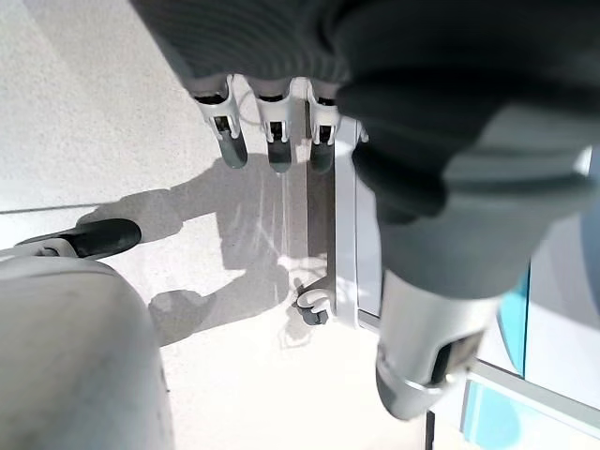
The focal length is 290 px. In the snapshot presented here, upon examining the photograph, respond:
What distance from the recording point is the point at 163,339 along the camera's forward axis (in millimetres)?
660

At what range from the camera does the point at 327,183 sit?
2.694ft

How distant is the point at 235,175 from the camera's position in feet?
2.324

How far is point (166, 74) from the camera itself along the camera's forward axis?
0.639m

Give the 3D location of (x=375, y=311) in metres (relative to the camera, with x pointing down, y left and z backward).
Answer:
(0.133, -0.162, -0.596)

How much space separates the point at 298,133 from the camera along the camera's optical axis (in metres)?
0.777

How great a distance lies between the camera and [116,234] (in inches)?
22.26

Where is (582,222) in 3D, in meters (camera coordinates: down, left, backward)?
(-0.027, -0.319, -0.327)

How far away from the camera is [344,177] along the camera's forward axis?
64.5 centimetres

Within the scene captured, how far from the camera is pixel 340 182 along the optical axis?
25.90 inches

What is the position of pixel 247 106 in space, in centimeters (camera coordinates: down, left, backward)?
(-34.6, 12.3, -71.6)

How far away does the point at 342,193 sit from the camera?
65.5 centimetres
